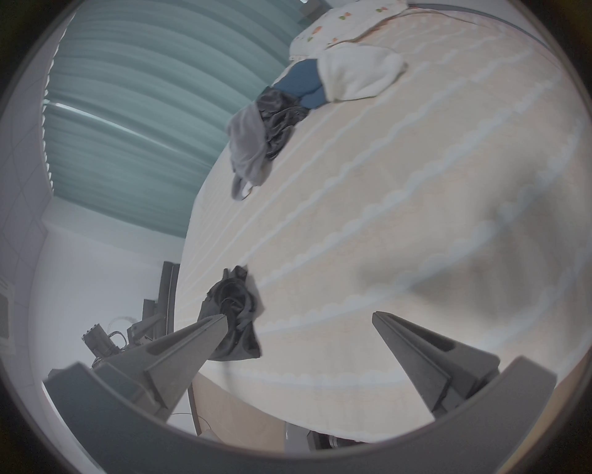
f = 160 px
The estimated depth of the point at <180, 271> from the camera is 108.8 centimeters.
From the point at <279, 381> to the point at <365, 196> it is 27.8 centimeters.
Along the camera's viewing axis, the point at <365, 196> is 17.3 centimeters out.
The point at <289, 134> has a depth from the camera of 34.8 centimeters.
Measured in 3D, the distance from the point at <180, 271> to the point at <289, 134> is 127.7 centimeters.
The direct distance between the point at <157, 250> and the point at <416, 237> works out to 305.5 centimeters.
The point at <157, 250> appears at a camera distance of 207.6 centimeters.
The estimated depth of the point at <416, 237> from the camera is 12.4 centimeters.
